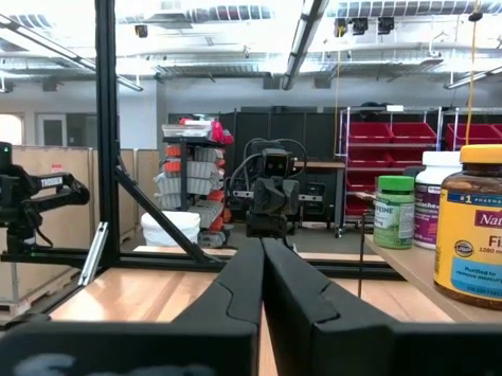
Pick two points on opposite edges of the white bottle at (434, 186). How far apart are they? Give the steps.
True size ≈ 12.7 cm
Endpoints: (417, 245), (445, 151)
Apparent size = √((445 − 417)² + (245 − 151)²) = 98 px
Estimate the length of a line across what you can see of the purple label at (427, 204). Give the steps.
True size ≈ 7.6 cm
Endpoints: (426, 242), (428, 184)
Apparent size = √((428 − 426)² + (242 − 184)²) = 58 px
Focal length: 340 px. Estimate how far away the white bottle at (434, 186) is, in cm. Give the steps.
Distance = focal length × true size / apparent size = 340 × 12.7 / 98 = 44.1 cm
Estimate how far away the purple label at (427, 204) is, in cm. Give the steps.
Distance = focal length × true size / apparent size = 340 × 7.6 / 58 = 44.6 cm
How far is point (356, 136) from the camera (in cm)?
395.7
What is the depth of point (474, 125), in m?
4.009
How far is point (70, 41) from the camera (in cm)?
426.5
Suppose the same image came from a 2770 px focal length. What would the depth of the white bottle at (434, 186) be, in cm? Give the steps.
Distance = focal length × true size / apparent size = 2770 × 12.7 / 98 = 359.0 cm
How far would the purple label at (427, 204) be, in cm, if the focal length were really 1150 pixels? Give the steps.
Distance = focal length × true size / apparent size = 1150 × 7.6 / 58 = 150.7 cm
